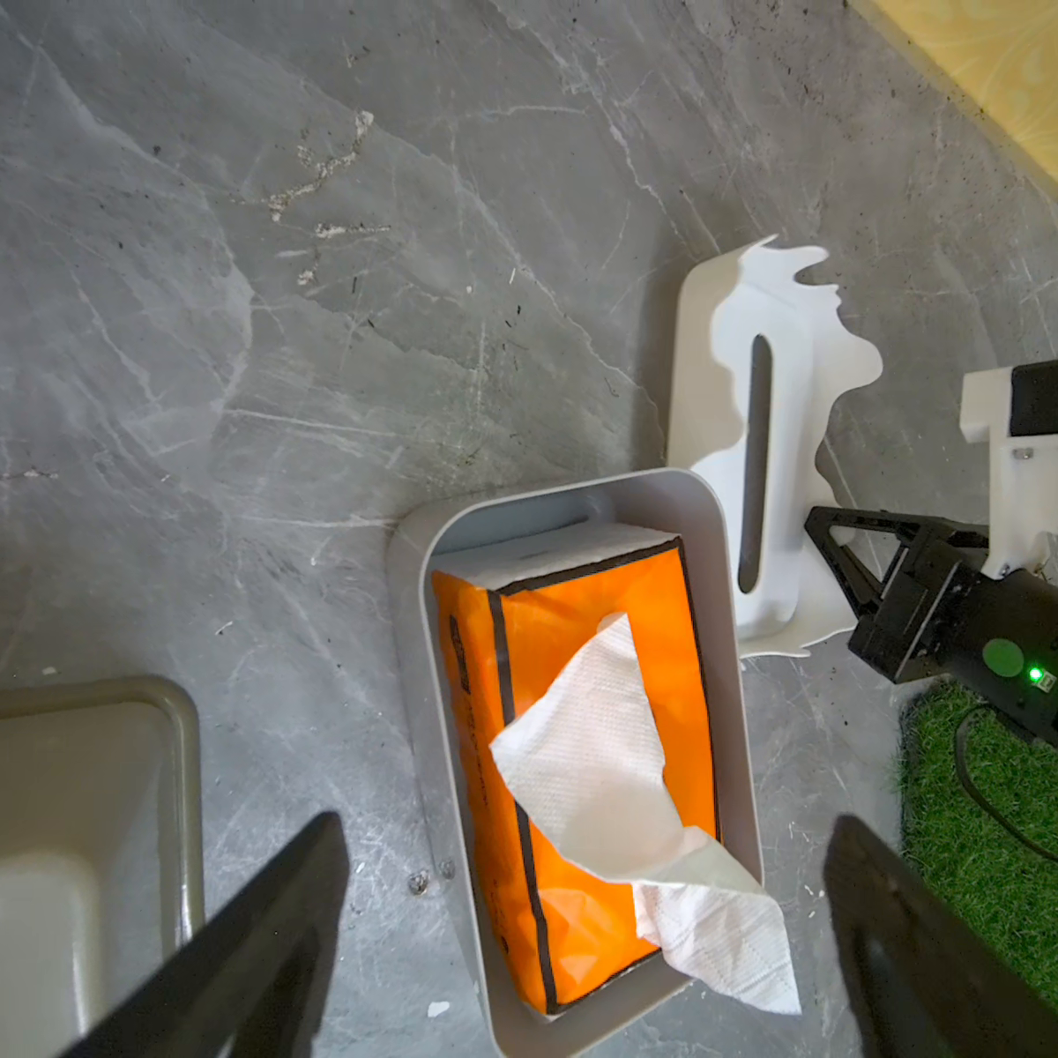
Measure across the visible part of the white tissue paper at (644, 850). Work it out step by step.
Real size ≈ 12.1 cm
Edge pixels: (555, 680), (719, 992)
Size in the image = √((719 - 555)² + (992 - 680)²) = 352 px
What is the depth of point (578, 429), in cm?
30.0
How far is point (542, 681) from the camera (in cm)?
20.3
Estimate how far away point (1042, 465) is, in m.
0.260
